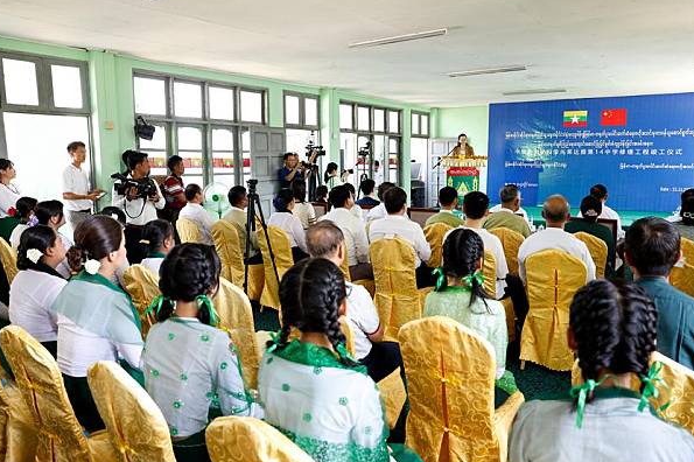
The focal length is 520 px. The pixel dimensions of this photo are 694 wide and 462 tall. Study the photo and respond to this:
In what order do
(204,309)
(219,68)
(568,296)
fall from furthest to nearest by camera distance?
(219,68) → (568,296) → (204,309)

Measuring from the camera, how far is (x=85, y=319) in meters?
2.04

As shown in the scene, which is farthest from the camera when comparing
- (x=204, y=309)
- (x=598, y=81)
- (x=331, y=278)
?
(x=598, y=81)

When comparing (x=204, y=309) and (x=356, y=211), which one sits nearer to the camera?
(x=204, y=309)

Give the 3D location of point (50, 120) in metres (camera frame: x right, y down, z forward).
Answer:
(-3.48, -1.29, 6.26)

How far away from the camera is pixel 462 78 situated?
29.3 feet

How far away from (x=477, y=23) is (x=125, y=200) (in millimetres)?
4156

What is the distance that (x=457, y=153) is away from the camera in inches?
450

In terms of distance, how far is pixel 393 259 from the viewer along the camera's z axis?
12.1 feet

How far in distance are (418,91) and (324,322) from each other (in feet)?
32.7

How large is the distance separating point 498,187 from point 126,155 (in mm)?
9763

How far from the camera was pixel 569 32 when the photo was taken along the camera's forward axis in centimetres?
549

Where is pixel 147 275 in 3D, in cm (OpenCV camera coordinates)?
(-102, 23, 271)

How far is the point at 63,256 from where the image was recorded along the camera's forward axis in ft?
8.84

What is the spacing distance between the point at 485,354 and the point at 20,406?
198cm

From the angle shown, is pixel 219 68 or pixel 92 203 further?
pixel 219 68

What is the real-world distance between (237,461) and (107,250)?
1.47 m

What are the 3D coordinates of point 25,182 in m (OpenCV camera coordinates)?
(-3.68, -0.55, 6.09)

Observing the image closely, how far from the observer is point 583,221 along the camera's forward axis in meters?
4.27

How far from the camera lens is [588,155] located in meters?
12.3

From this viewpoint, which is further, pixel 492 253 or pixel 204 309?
pixel 492 253

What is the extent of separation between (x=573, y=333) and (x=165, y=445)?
1084 mm

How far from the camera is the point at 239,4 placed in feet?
14.7
